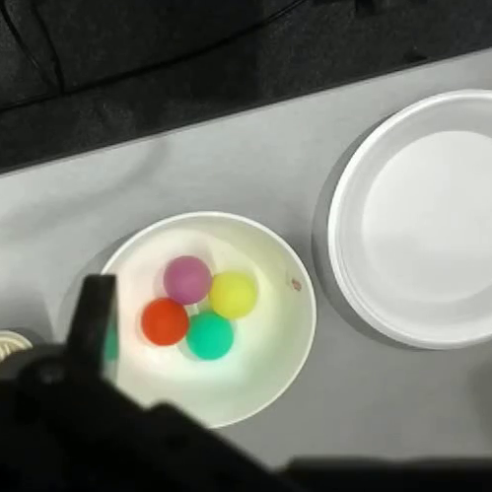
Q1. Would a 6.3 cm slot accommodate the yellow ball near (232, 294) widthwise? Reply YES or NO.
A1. YES

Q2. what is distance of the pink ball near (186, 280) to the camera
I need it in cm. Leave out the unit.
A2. 58.6

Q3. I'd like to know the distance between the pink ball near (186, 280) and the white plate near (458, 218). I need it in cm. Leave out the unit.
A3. 24.7

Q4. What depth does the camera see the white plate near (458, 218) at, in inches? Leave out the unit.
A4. 24.8

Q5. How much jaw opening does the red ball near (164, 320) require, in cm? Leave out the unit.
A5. 4.1

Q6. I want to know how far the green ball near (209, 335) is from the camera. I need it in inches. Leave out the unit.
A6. 23.7

